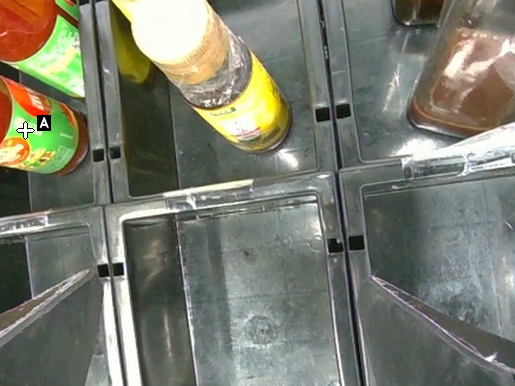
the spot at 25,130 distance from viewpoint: 272 mm.
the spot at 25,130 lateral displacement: Left: 119 mm.
